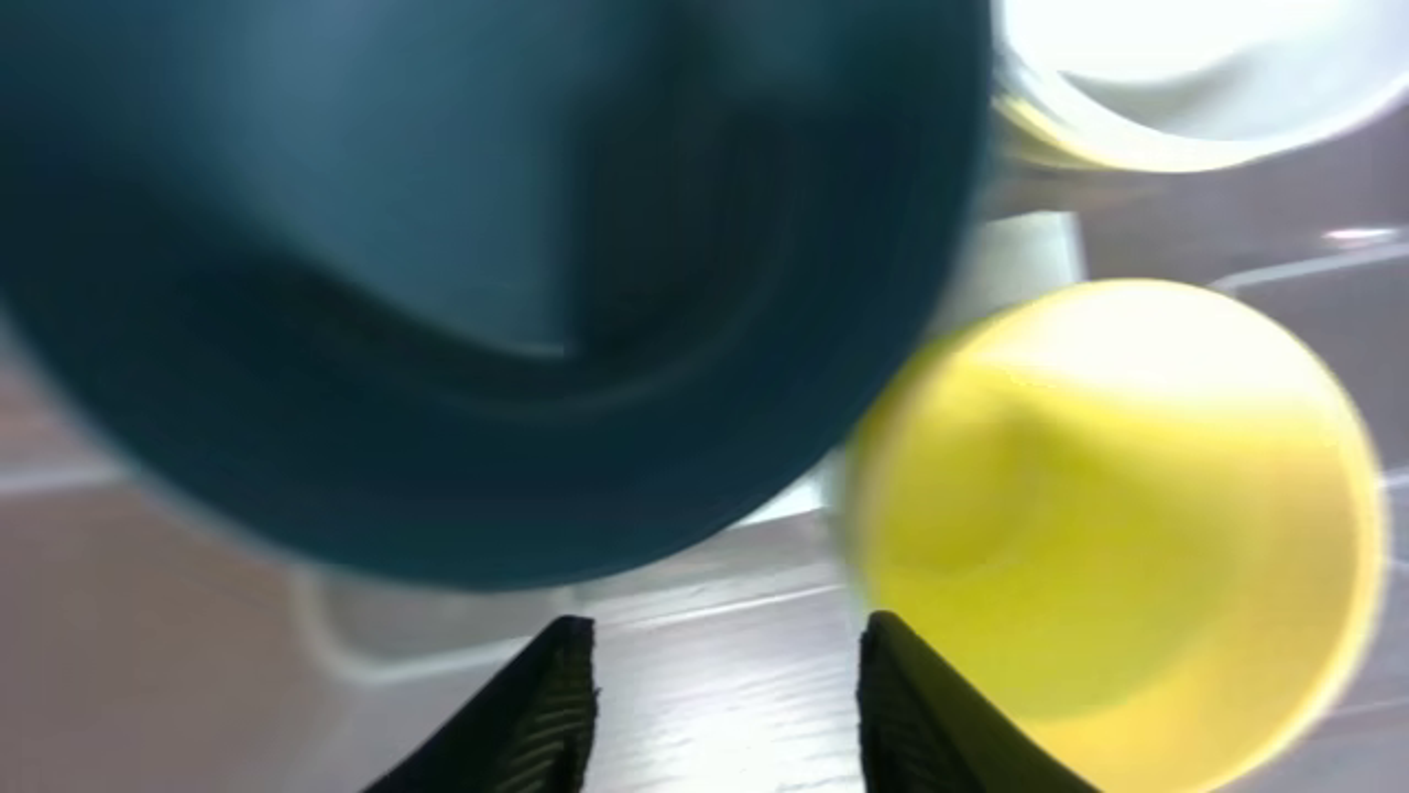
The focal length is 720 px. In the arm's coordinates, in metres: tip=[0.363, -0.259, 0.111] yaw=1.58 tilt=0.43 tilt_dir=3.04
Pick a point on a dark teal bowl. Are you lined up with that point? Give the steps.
Dark teal bowl: at (476, 267)
Spot straight below the gripper: (683, 500)
Error right in the picture ≈ -0.051 m
Error up in the picture ≈ 0.062 m
Picture right, in the arm's axes = (cos(yaw), sin(yaw)) = (cos(1.58), sin(1.58)) = (-0.009, 1.000)
Picture up, in the arm's axes = (-sin(yaw), cos(yaw)) = (-1.000, -0.009)
Move = error right * picture right + error up * picture up = -0.051 * (-0.009, 1.000) + 0.062 * (-1.000, -0.009) = (-0.062, -0.052) m
Target = tip + move = (0.363, -0.259) + (-0.062, -0.052) = (0.301, -0.311) m
Distance to move = sqrt((-0.062)^2 + (-0.052)^2) = 0.081 m
Lined up (within 0.02 m)? 0.081 >= 0.02, so no
